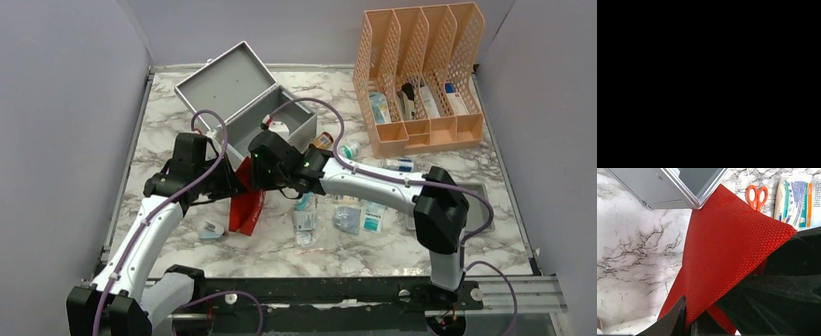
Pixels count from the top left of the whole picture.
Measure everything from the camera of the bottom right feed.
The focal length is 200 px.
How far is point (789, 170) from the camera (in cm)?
33.4
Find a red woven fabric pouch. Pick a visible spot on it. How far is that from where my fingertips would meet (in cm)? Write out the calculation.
Where the fingertips would meet: pixel (690, 300), depth: about 14.9 cm
Red woven fabric pouch: pixel (728, 247), depth: about 10.4 cm
Forward = object depth - fingertip depth = 10.4 - 14.9 = -4.5 cm
Right of the fingertips: about 2.2 cm
Down from the fingertips: about -3.3 cm
Straight-line distance = sqrt(forward^2 + right^2 + down^2) = sqrt((-4.5)^2 + 2.2^2 + (-3.3)^2) = 6.0 cm
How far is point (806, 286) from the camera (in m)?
0.09
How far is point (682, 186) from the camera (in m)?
0.13
